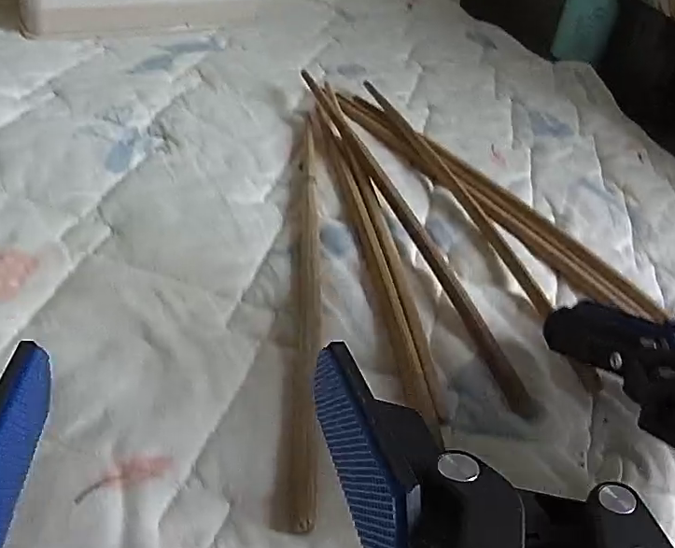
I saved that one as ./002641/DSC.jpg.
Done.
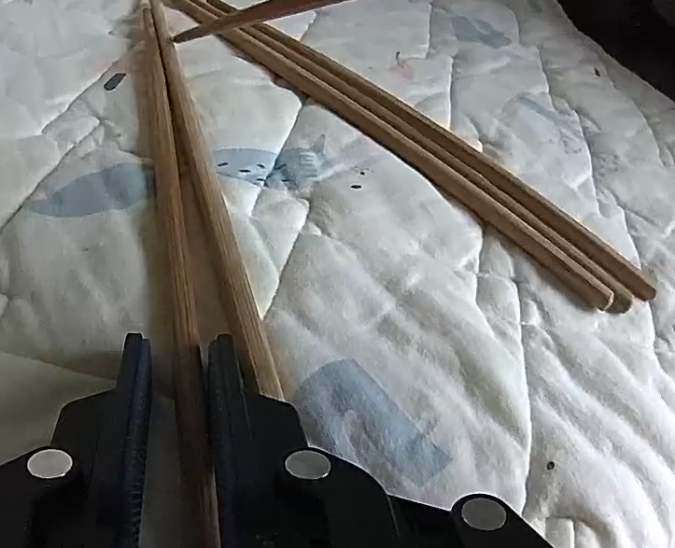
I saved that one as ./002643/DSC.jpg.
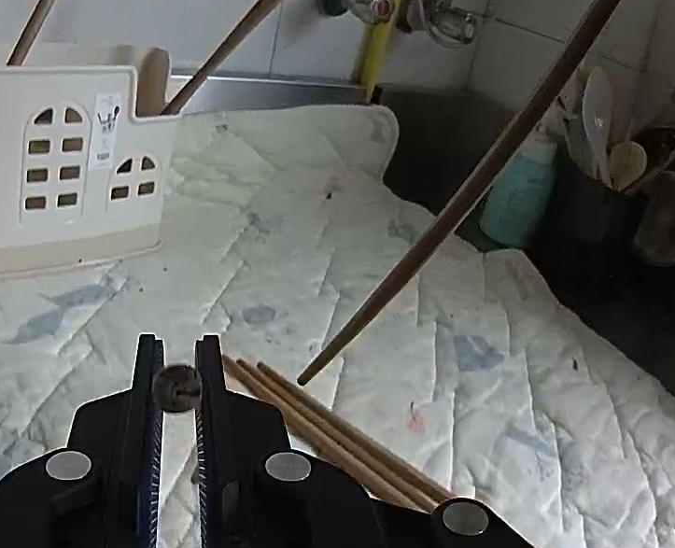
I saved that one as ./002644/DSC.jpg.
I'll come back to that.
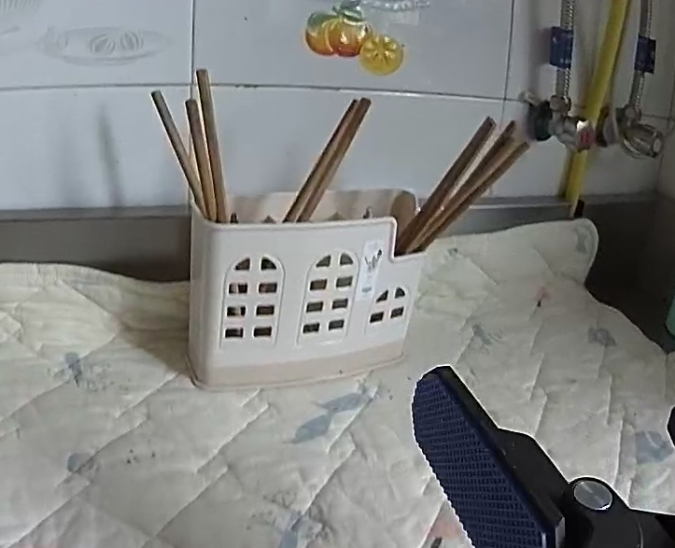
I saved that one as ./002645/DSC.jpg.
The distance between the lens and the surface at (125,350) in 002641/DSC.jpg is 18.1 cm.
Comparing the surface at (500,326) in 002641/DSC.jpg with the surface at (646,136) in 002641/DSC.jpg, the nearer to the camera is the surface at (500,326) in 002641/DSC.jpg.
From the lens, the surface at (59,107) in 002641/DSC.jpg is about 27.5 cm away.
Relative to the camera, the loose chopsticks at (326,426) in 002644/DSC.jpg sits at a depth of 30.5 cm.
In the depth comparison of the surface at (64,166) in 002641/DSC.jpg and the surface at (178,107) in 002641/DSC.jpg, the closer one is the surface at (64,166) in 002641/DSC.jpg.
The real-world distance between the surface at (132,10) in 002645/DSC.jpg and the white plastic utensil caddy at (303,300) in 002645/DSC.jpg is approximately 27.1 cm.
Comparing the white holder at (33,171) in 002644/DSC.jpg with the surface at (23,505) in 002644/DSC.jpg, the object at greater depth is the white holder at (33,171) in 002644/DSC.jpg.
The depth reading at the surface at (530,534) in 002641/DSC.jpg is 7.8 cm.
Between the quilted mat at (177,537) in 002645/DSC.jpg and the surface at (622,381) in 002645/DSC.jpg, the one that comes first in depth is the quilted mat at (177,537) in 002645/DSC.jpg.
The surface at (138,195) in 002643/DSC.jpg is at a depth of 15.8 cm.
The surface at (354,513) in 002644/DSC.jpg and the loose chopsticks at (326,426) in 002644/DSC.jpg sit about 23.7 cm from each other.
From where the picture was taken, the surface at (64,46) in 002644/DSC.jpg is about 33.8 cm away.
